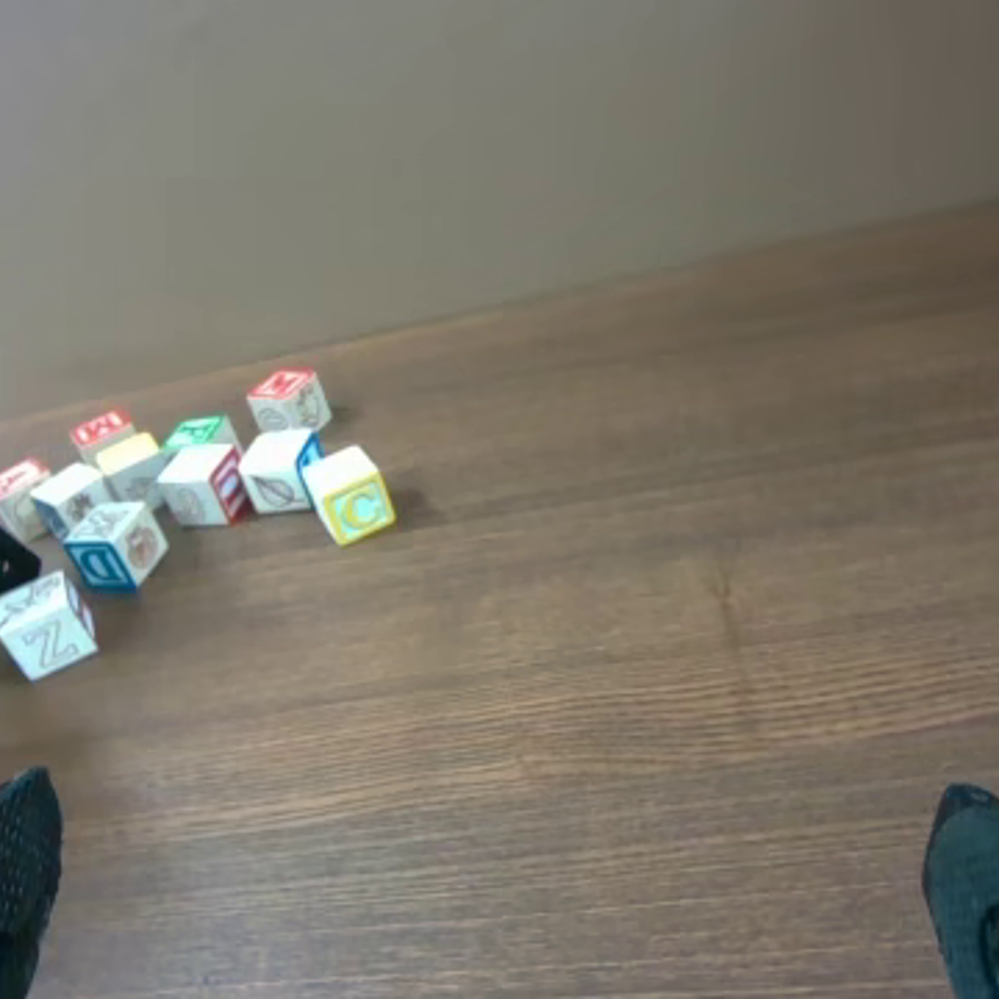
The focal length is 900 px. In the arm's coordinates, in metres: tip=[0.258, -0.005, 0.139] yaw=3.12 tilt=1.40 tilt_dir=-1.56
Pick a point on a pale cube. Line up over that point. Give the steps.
Pale cube: at (289, 403)
Where the gripper would land: below the picture
Offset right in the picture ≈ -0.143 m
Offset up in the picture ≈ 0.375 m
Picture right, in the arm's axes = (cos(yaw), sin(yaw)) = (cos(3.12), sin(3.12)) = (-1.000, 0.022)
Picture up, in the arm's axes = (-sin(yaw), cos(yaw)) = (-0.022, -1.000)
Move = offset right × picture right + offset up × picture up = -0.143 × (-1.000, 0.022) + 0.375 × (-0.022, -1.000) = (0.135, -0.378) m
Goal = tip + move = (0.258, -0.005) + (0.135, -0.378) = (0.393, -0.383) m
Length of the move = √(0.135² + (-0.378)²) = 0.401 m
Already lined up (within 0.02 m)? 0.401 ≥ 0.02, so no
